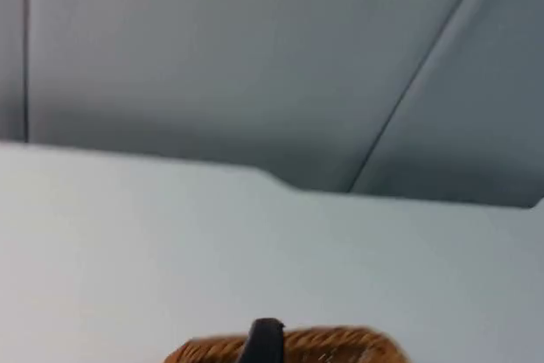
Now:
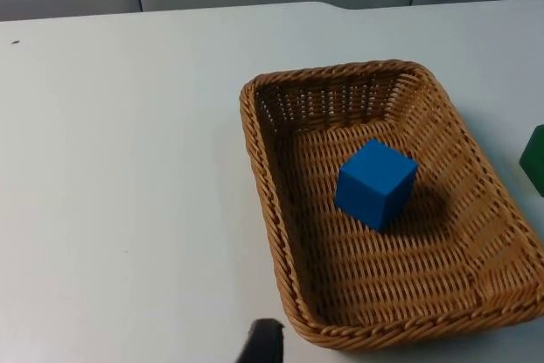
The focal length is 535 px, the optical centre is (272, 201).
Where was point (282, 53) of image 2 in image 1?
[204, 257]
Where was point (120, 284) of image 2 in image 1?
out of view
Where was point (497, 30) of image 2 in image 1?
[442, 253]
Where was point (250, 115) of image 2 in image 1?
out of view
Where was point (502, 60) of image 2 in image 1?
[452, 300]
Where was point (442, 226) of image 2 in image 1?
out of view
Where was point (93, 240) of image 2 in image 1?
out of view
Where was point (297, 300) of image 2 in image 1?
out of view
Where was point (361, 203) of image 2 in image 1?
out of view
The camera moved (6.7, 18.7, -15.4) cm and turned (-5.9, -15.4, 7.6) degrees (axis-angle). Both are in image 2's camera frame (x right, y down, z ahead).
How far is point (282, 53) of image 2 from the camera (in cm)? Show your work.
In image 1: (204, 257)
Lens distortion: small
With the camera's turn undone = (204, 257) rotated by (5.9, 15.4, -7.6) degrees = (353, 201)
Parallax in y = 201 − 53 = 148 px
Pixels from centre = 201 − 201 = 0 px
Depth = (focal length × move down − pixels from centre × move ahead) / parallax = (535 × 18.7 − 0 × (-15.4)) / 148 = (10004.5 − 0) / 148 = 10004.5 / 148 = 67.6 cm
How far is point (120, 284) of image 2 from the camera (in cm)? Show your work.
In image 1: out of view, so can't triangulate
Depth ≈ 46.0 cm
